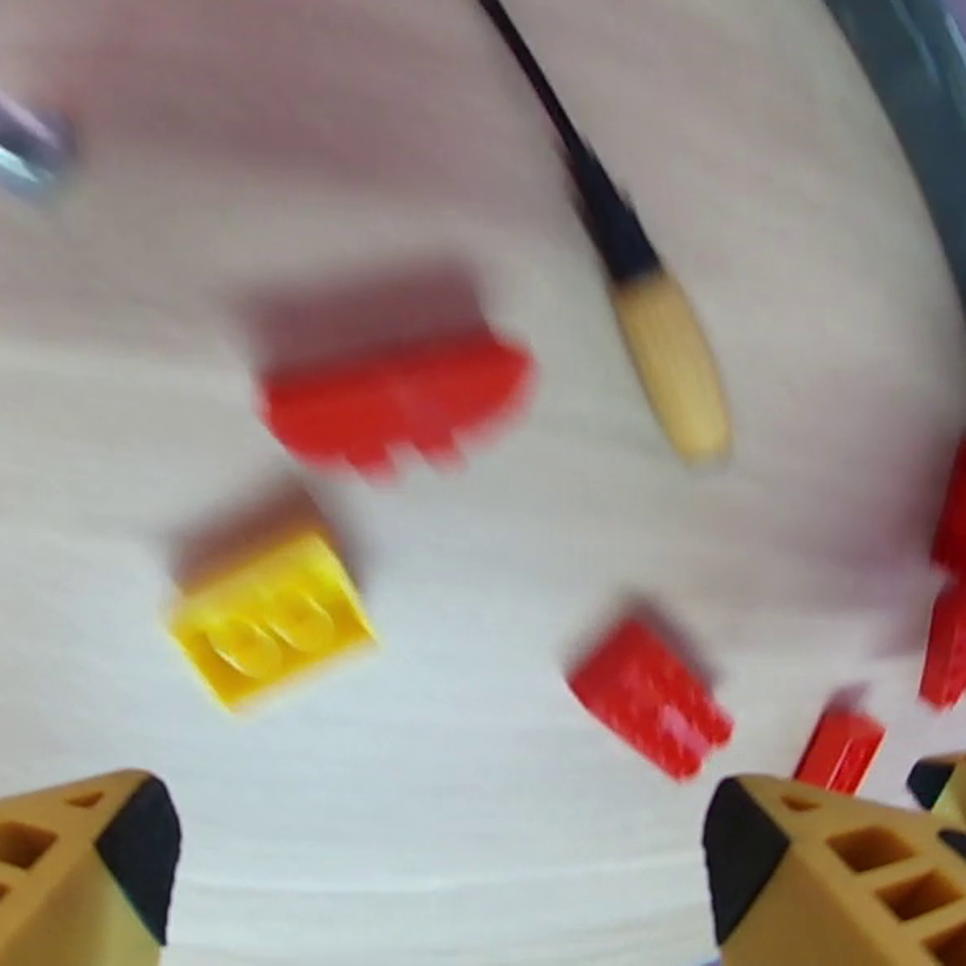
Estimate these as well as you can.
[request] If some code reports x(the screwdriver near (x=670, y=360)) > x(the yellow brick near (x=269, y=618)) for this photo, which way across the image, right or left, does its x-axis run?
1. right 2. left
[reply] 1. right
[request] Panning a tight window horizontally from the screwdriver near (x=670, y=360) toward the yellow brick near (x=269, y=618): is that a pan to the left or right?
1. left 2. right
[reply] 1. left
